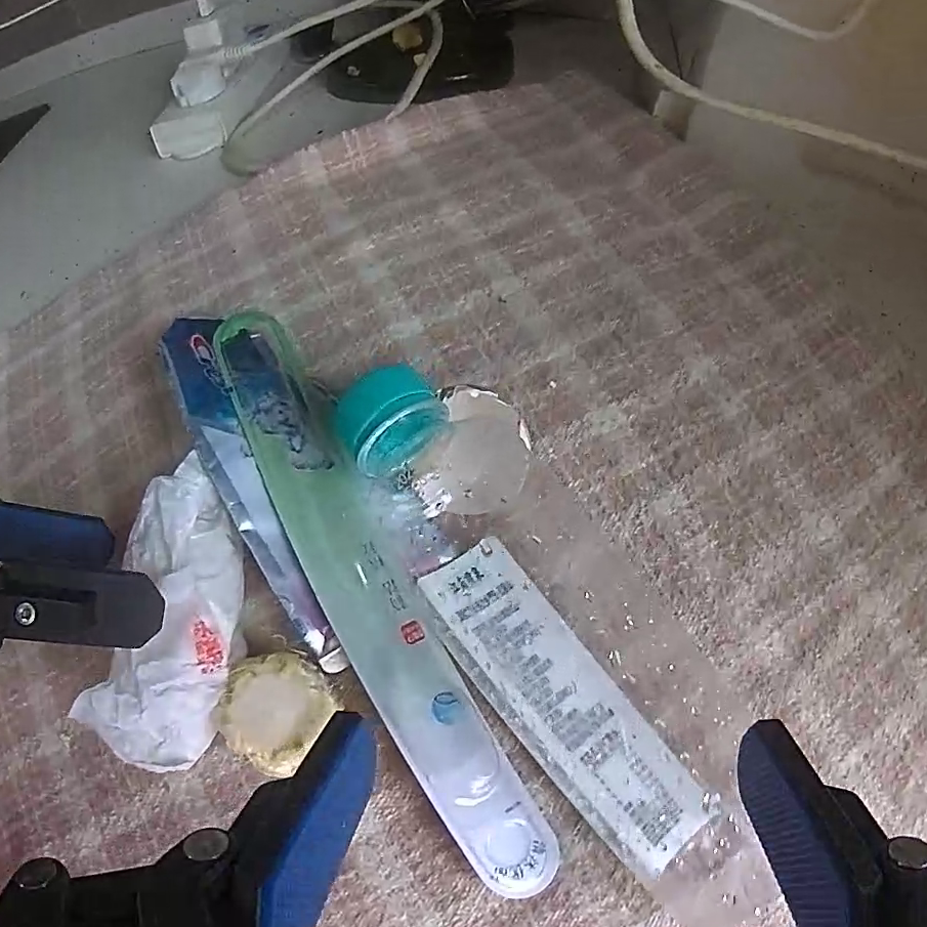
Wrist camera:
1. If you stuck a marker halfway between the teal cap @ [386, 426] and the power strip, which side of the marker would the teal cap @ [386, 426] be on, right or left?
Right
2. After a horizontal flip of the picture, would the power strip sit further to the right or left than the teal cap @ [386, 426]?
Right
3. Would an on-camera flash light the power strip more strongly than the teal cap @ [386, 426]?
No
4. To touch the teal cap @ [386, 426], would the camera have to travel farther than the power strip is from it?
No
